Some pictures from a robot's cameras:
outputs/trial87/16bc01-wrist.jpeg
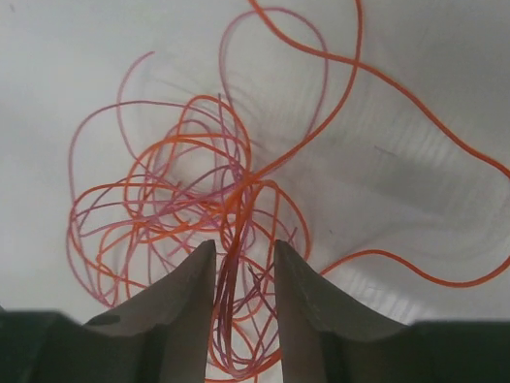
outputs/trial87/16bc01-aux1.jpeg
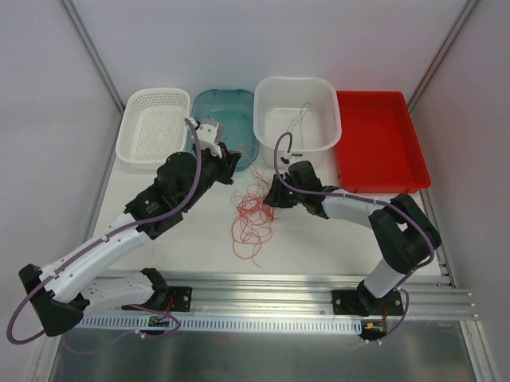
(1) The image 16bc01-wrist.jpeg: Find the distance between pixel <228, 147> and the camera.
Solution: Pixel <228, 147> sits 202 mm from the camera.
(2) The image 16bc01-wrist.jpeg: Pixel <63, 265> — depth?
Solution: The range from the camera to pixel <63, 265> is 294 mm.
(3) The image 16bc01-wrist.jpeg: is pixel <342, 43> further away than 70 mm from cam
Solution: yep
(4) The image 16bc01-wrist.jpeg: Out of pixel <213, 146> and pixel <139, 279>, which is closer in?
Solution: Of pixel <213, 146> and pixel <139, 279>, the shallower in depth is pixel <213, 146>.
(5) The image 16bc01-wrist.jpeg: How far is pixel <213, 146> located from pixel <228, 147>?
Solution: The distance of pixel <213, 146> from pixel <228, 147> is about 11 mm.
